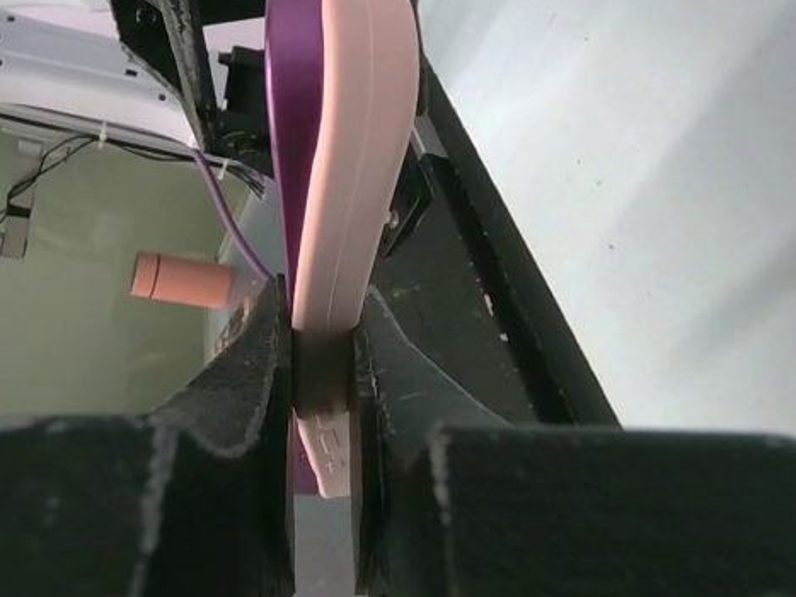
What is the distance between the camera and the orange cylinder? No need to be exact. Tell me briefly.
I'd estimate 926 mm.
